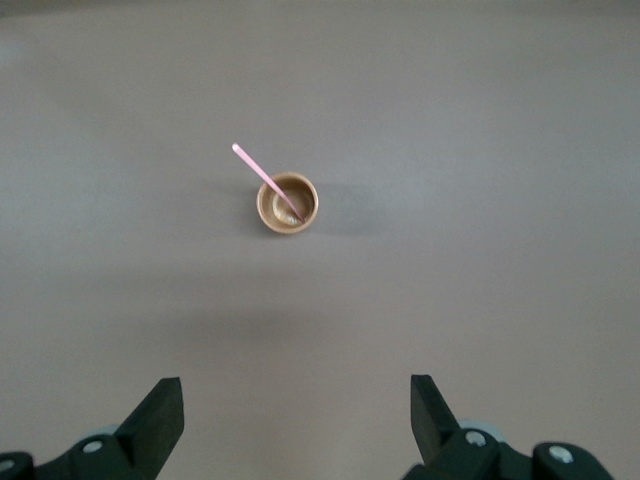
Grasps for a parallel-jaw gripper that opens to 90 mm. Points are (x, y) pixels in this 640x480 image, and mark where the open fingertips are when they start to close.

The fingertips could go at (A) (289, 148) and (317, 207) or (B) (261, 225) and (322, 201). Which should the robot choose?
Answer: B

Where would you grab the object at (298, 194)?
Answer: [[253, 197], [315, 178]]

